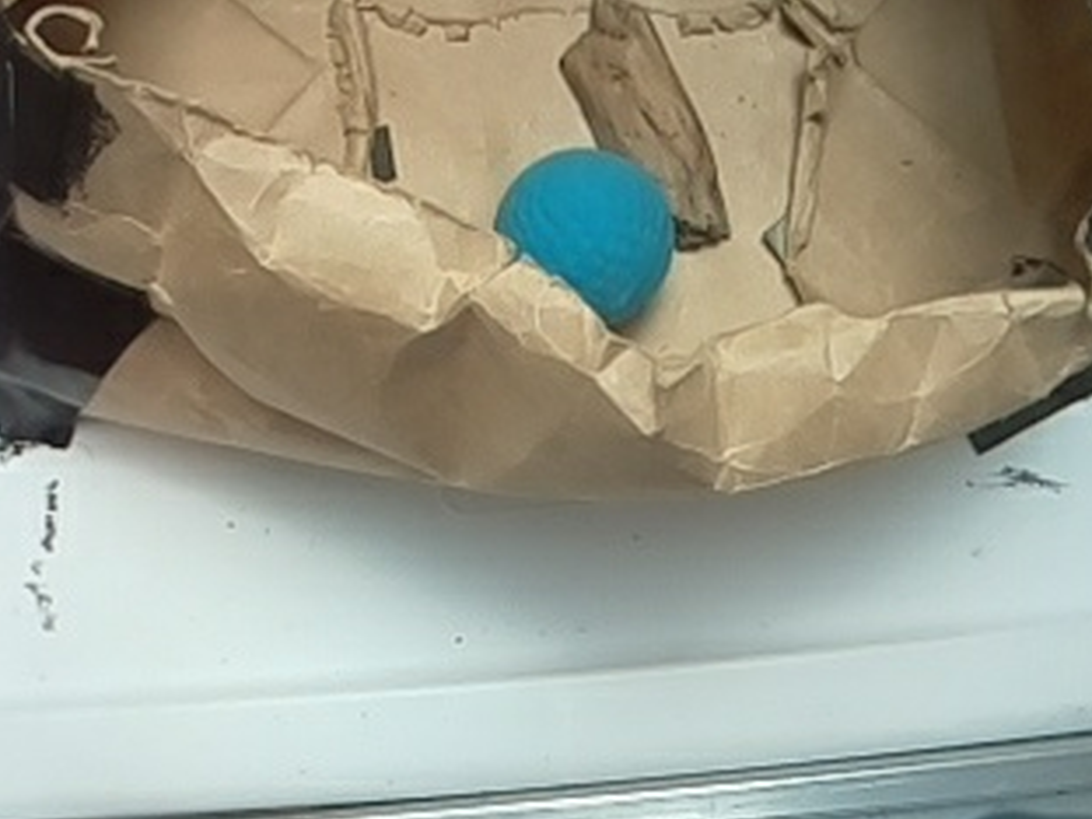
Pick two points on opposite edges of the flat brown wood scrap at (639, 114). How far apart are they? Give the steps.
True size ~ 6.7 cm
Edge pixels: (590, 11), (702, 245)
Size in the image = sqrt((702 - 590)**2 + (245 - 11)**2) = 259 px
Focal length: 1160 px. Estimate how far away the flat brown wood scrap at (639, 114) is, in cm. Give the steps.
Depth = focal length * true size / size in the image = 1160 * 6.7 / 259 = 30.0 cm
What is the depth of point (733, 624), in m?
0.281
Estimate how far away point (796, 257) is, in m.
0.286
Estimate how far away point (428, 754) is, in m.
0.278
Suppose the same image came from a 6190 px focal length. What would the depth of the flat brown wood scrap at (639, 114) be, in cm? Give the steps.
Depth = focal length * true size / size in the image = 6190 * 6.7 / 259 = 160.1 cm
